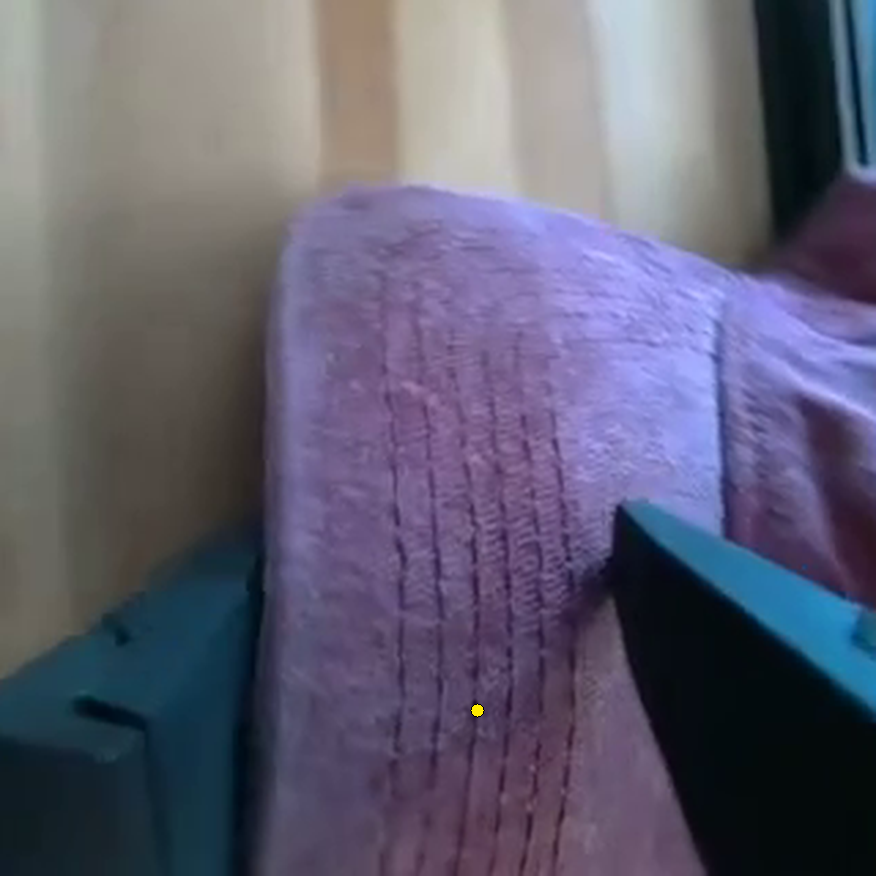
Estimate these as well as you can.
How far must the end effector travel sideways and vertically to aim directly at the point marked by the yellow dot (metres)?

0.001 m to the right / 0.012 m down

